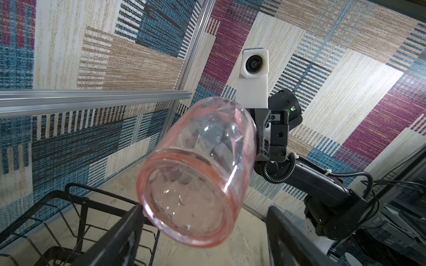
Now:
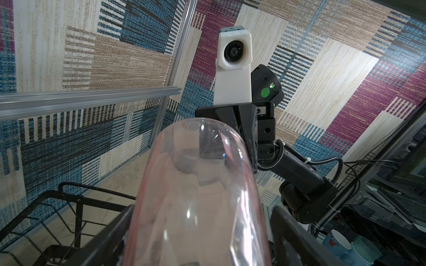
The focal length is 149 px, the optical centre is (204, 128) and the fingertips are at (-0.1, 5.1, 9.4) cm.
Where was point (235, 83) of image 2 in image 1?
[254, 90]
